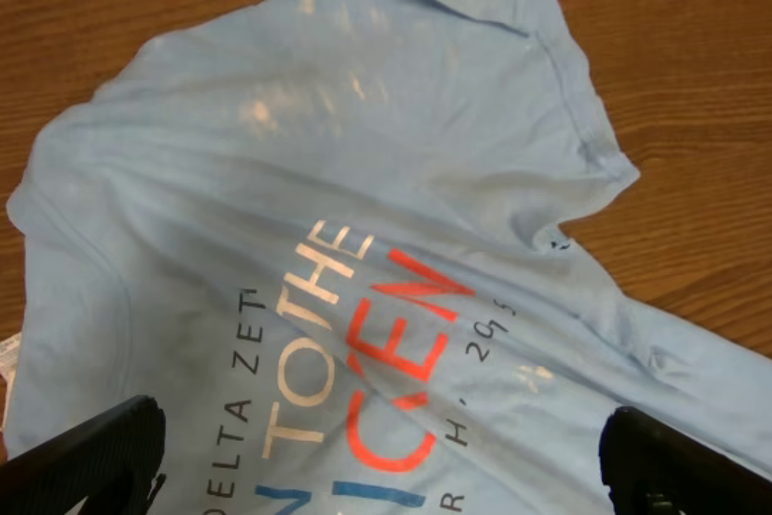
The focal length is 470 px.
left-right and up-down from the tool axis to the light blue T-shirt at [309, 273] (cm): 4 left, 5 down
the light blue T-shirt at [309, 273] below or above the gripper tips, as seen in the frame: above
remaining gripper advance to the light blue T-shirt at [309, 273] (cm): 16
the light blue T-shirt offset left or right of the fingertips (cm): 4 left
